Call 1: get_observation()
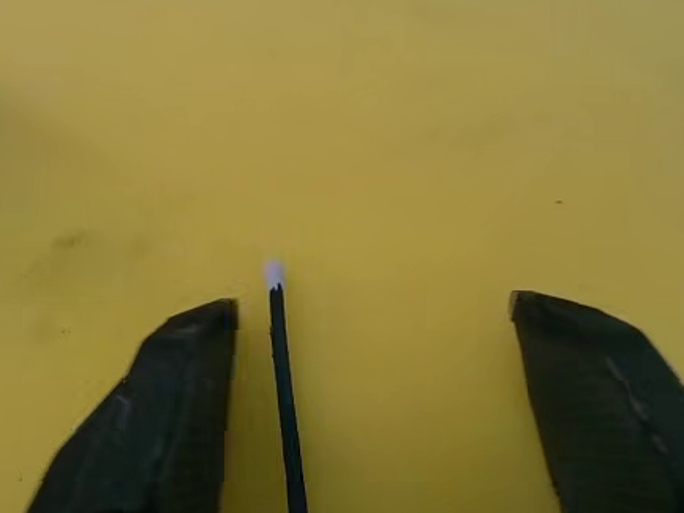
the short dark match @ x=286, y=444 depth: 9.2 centimetres.
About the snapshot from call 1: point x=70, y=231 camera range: 11.8 centimetres.
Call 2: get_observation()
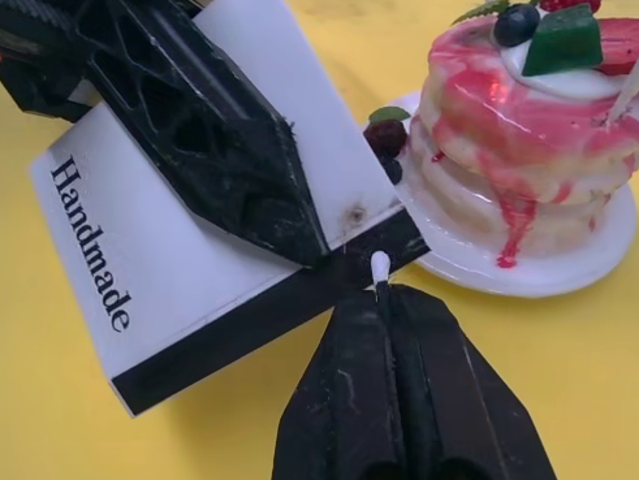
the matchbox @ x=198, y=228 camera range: 11.0 centimetres.
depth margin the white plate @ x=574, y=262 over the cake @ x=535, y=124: 3.0 centimetres.
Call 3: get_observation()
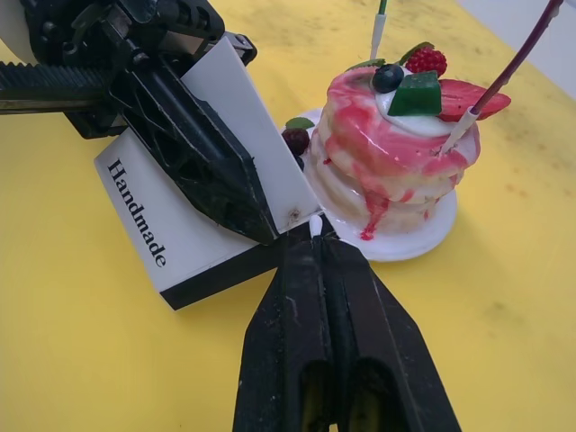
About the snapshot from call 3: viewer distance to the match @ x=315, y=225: 10.7 centimetres.
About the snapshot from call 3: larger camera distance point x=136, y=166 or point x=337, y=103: Point x=337, y=103.
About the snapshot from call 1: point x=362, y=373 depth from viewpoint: 10.2 centimetres.
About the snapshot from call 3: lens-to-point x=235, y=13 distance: 32.0 centimetres.
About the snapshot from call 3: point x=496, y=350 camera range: 19.3 centimetres.
